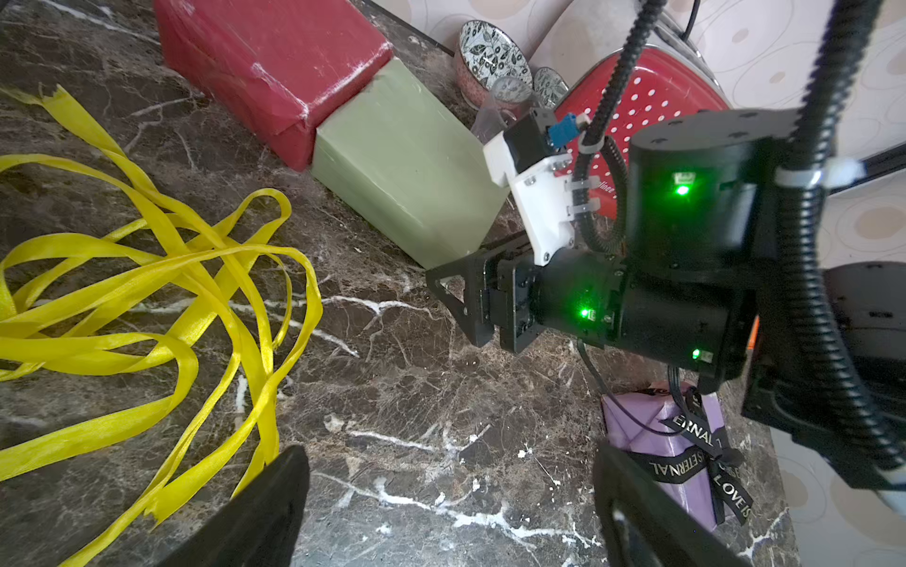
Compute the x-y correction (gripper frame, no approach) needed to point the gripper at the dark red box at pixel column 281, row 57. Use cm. left: 13.2 centimetres; up: 12.4 centimetres
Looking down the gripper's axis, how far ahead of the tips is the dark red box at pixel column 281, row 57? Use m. about 0.236 metres
